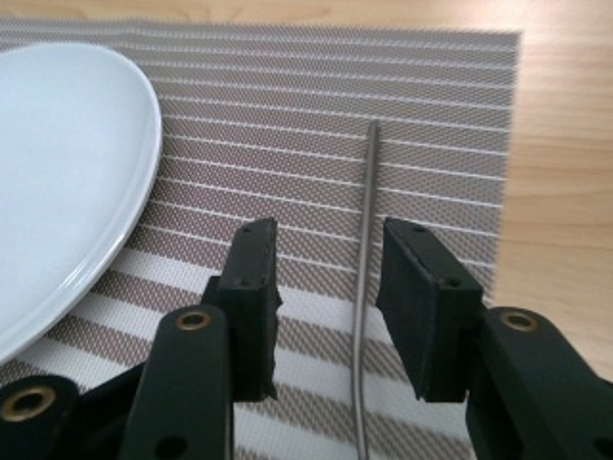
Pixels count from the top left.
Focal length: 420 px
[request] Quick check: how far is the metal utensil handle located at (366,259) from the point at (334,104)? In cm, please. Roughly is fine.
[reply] 8
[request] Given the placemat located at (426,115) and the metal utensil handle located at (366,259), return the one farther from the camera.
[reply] placemat
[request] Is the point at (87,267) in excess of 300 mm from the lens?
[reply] No.
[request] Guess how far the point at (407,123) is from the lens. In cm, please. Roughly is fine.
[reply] 19
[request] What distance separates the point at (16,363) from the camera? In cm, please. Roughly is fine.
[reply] 16
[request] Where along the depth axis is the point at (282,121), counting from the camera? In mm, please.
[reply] 202
